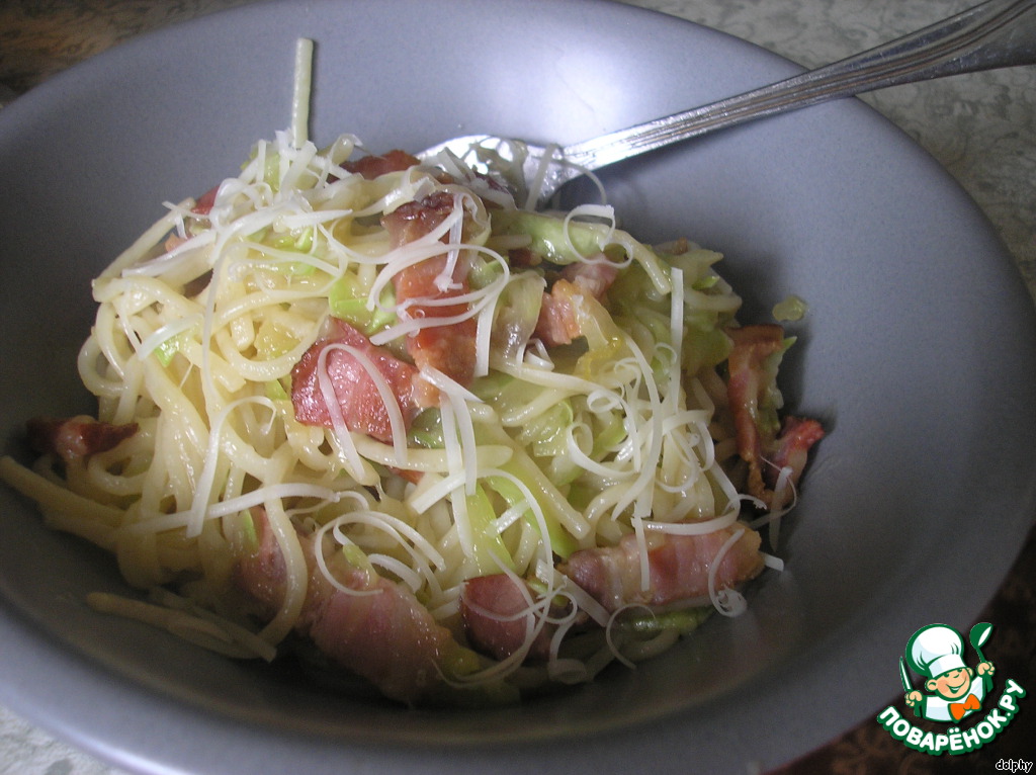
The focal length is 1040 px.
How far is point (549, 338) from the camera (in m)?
0.235
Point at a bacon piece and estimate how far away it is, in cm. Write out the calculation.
Position in the image: (353, 619)
Edges: (252, 553), (438, 672)
Size in the image = √((438 - 252)² + (672 - 553)²) = 221 px
True size ≈ 4.6 cm
Distance from the camera = focal length × true size / size in the image = 1040 × 4.6 / 221 = 21.6 cm
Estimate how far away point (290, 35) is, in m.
0.295
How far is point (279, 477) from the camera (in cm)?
22.9
